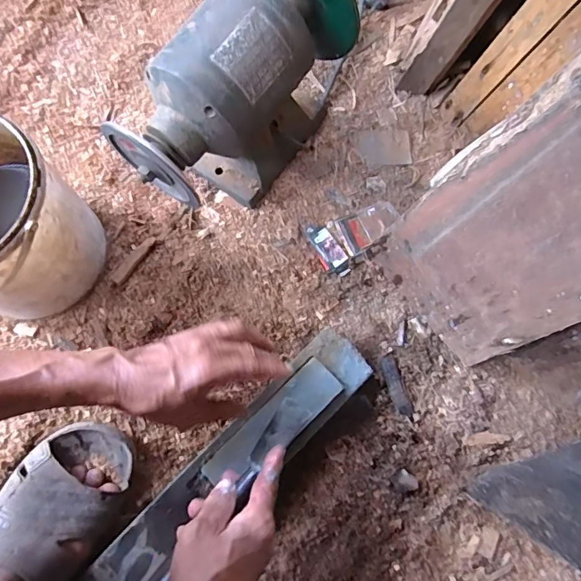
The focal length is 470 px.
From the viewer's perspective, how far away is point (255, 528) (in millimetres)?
384

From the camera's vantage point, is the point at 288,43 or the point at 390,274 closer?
the point at 288,43

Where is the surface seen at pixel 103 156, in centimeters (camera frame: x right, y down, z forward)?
(-25.2, -18.1, 63.7)

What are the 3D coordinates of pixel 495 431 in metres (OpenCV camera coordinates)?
(0.242, 0.166, 0.559)

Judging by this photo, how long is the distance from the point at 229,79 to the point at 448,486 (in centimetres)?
49.8

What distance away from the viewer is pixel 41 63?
0.659 metres

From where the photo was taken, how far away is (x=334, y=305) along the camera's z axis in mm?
594

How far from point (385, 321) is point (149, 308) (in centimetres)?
29.3

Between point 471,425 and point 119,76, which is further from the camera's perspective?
point 119,76

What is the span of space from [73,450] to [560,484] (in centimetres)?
51.2

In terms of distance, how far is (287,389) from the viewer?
530mm

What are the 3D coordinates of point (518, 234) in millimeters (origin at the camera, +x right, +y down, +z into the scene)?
(216, -53, 448)

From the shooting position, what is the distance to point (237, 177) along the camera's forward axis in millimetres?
606

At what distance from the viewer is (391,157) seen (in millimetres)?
631

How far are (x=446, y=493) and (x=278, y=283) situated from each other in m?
0.313

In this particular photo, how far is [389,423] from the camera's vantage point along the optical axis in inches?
21.92

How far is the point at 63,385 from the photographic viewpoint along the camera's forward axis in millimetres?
403

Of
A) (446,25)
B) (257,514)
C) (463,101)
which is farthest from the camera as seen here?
(463,101)

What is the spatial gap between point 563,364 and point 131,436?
1.669 feet

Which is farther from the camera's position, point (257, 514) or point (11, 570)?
point (11, 570)

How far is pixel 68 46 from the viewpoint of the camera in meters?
0.670

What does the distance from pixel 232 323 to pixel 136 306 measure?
6.60 inches

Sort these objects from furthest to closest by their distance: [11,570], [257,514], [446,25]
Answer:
[446,25] > [11,570] > [257,514]
